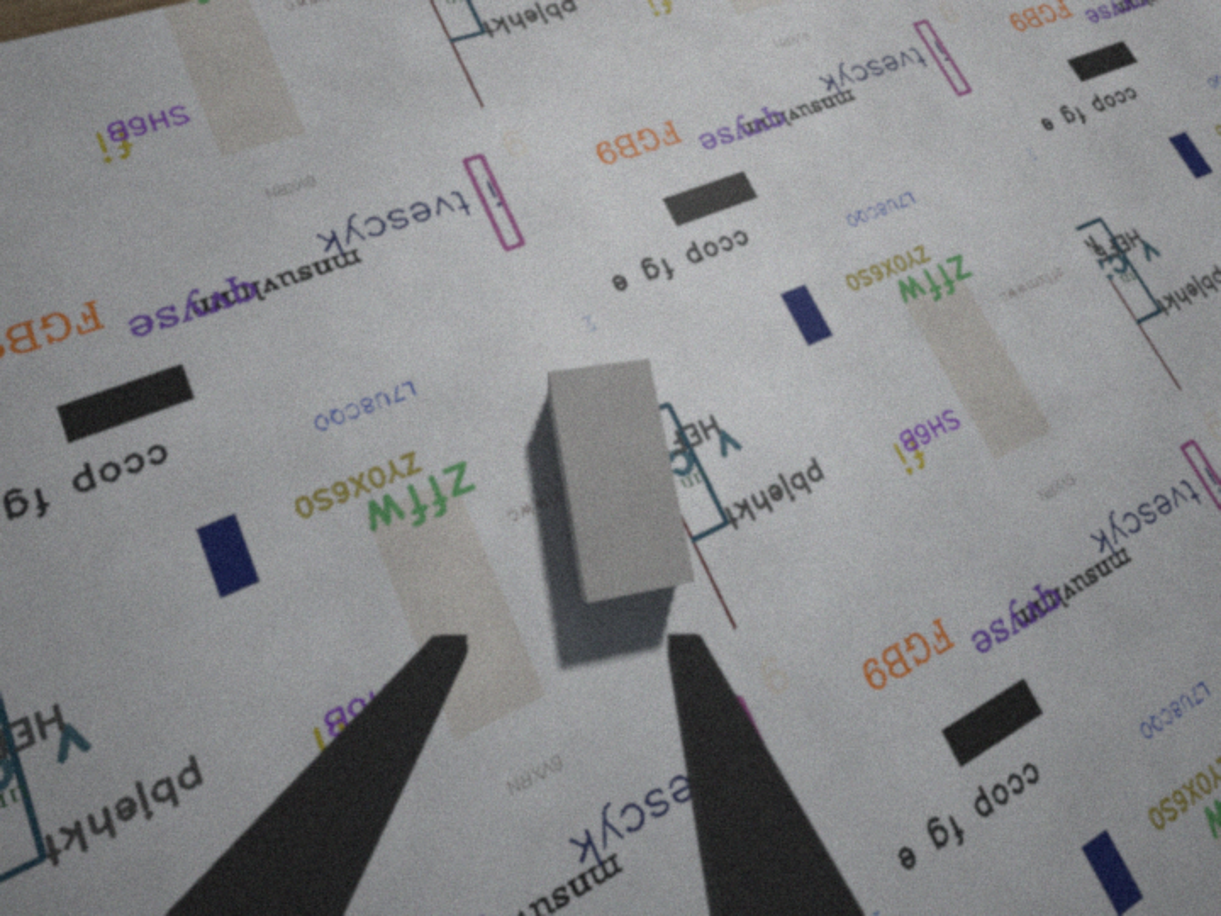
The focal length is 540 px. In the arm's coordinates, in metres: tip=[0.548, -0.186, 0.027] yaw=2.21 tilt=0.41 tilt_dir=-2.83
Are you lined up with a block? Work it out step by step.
Block: pixel (618, 480)
Going straight down, the gripper lands at: (554, 608)
Gap right in the picture ≈ 0.020 m
Gap up in the picture ≈ 0.044 m
Picture right, in the arm's axes = (cos(yaw), sin(yaw)) = (cos(2.21), sin(2.21)) = (-0.597, 0.803)
Picture up, in the arm's axes = (-sin(yaw), cos(yaw)) = (-0.803, -0.597)
Move = gap right × picture right + gap up × picture up = 0.020 × (-0.597, 0.803) + 0.044 × (-0.803, -0.597) = (-0.047, -0.010) m
New position = tip + move = (0.548, -0.186) + (-0.047, -0.010) = (0.501, -0.196) m
Distance to move = √((-0.047)² + (-0.010)²) = 0.048 m
Lined up (within 0.02 m)? 0.048 ≥ 0.02, so no
